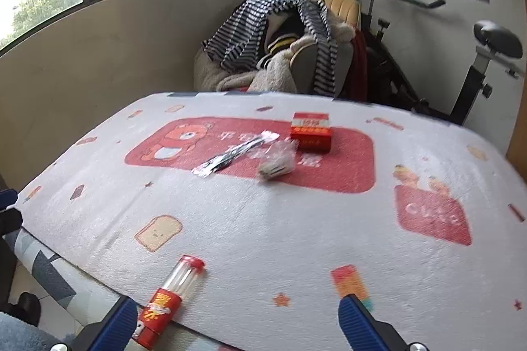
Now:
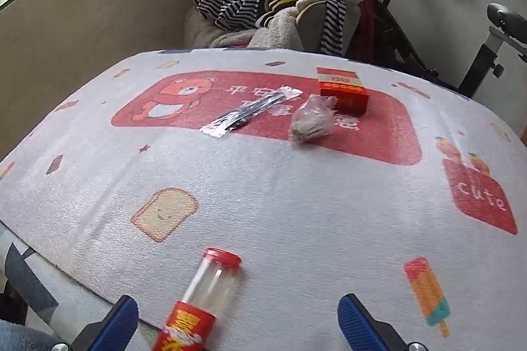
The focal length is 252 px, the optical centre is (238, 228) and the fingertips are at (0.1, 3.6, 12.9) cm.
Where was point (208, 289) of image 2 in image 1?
[179, 282]
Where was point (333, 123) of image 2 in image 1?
[296, 162]
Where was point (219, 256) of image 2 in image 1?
[189, 260]
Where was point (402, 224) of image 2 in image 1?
[339, 240]
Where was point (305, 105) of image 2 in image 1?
[270, 149]
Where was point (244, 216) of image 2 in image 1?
[213, 235]
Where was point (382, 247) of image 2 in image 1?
[316, 258]
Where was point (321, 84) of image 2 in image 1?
[292, 128]
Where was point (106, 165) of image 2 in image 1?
[119, 196]
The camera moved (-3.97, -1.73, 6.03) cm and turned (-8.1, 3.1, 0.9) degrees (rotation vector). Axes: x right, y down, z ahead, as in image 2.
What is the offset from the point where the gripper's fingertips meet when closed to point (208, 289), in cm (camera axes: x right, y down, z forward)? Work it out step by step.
Same point in image 1: (179, 282)
Lens distortion: small
Corrected for the turn = (179, 282) rotated by (8.1, -3.1, -0.9) degrees = (166, 247)
Disparity in x = 166 − 208 = -42 px
Pixels from centre = 166 − 238 = -72 px
Depth = (focal length × move right − pixels from centre × move ahead) / disparity = (252 × (-3.97) − (-72) × 6.03) / (-42) = (-1000.44 − (-434.16)) / (-42) = -566.28 / (-42) = 13.5 cm
Right of the camera = (x − centre x) × depth / focal length = (208 − 238) × 13.5 / 252 = -1.6 cm
Down from the camera = (y − centre y) × depth / focal length = (289 − 228) × 13.5 / 252 = 3.3 cm
Offset = (right, down, depth) − fingertips = (-1.6, 3.3, 13.5) − (0.1, 3.6, 12.9) = (-1.7, -0.3, 0.6) cm
Would closing now pinch that exact spot? maybe
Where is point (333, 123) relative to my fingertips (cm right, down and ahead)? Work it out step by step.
Same point in image 1: (296, 162)
Lens distortion: too large to triangulate
Depth by eye ≈ 20.3 cm
Right of the camera ≈ 8.6 cm
Down from the camera ≈ -9.6 cm
Offset = (right, down, depth) − fingertips = (8.6, -9.6, 20.3) − (0.1, 3.6, 12.9) = (8.5, -13.2, 7.4) cm
Would closing now pinch that exact spot? no
